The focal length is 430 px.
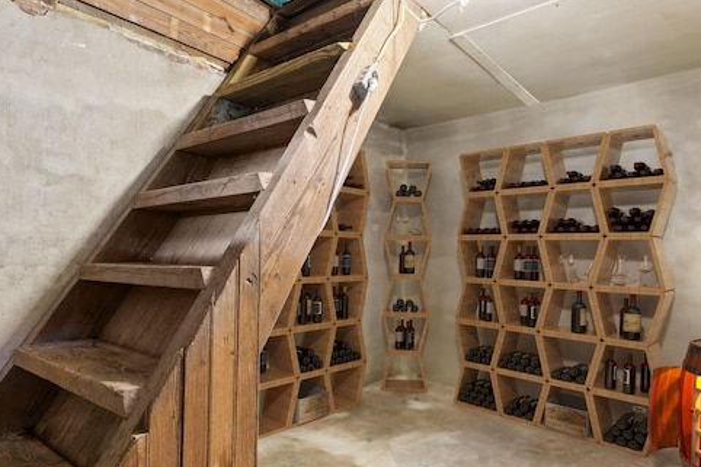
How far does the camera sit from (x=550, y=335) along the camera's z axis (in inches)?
118

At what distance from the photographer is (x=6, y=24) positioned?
147 cm

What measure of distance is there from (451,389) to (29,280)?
3318mm

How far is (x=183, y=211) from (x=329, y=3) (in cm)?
124

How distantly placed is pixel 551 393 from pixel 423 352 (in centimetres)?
124

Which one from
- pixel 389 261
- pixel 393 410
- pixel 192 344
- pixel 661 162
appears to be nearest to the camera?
pixel 192 344

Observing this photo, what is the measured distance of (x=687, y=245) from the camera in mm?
2769

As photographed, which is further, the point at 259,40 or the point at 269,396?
the point at 269,396

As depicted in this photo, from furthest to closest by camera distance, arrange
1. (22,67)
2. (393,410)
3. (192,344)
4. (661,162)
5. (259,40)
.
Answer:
1. (393,410)
2. (661,162)
3. (259,40)
4. (22,67)
5. (192,344)

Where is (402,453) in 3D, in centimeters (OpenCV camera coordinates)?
(31, 133, 252)

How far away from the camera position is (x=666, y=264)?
9.11 ft

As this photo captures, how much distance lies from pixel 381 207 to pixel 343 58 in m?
2.75

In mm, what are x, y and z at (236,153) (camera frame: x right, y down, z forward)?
(-438, -304, 1701)

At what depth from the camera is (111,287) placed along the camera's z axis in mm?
1498

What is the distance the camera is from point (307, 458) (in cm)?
244

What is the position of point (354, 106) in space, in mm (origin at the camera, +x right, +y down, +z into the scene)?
(14, -397, 1395)

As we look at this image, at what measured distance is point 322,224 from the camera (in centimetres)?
128

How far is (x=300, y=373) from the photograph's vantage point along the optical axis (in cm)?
298

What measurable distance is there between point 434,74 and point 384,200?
1.40m

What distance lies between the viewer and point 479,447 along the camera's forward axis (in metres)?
2.61

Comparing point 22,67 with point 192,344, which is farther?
point 22,67

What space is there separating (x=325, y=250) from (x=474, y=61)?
5.35 ft

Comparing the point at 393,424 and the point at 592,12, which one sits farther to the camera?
the point at 393,424
